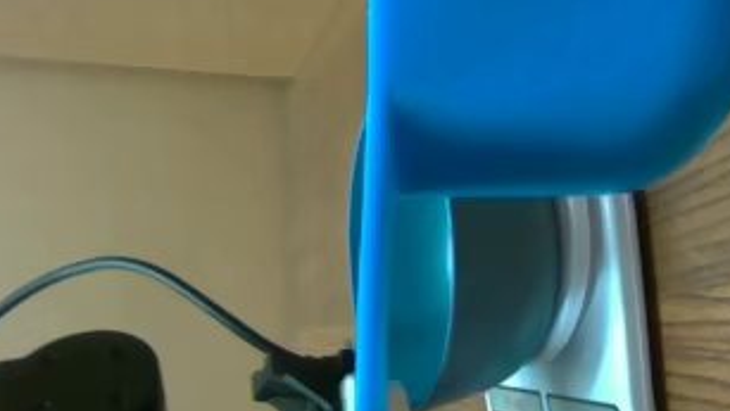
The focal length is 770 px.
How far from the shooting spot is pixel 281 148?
3.848 ft

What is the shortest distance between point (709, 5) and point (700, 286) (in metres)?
0.27

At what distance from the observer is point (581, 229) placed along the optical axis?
0.35 meters

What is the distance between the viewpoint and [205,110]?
113.6 cm

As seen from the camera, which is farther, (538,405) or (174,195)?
(174,195)

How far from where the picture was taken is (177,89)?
1.12 meters

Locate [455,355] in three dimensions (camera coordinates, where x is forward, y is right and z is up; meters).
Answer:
(0.327, 0.039, -0.063)

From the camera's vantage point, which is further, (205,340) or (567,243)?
(205,340)

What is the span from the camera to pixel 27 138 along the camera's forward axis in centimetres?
105.0

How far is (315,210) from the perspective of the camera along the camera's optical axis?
1013mm

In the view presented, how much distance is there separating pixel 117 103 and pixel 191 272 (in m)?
0.26

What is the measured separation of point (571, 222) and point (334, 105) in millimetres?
604

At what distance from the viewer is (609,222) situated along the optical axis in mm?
350

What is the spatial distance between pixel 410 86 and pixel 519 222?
10.32 inches

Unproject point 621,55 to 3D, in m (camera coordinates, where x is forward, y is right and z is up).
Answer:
(0.079, 0.027, 0.016)

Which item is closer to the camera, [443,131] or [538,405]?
[443,131]

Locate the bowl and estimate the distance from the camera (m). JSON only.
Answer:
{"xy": [500, 286], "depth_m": 0.329}

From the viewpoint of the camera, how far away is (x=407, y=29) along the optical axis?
79mm
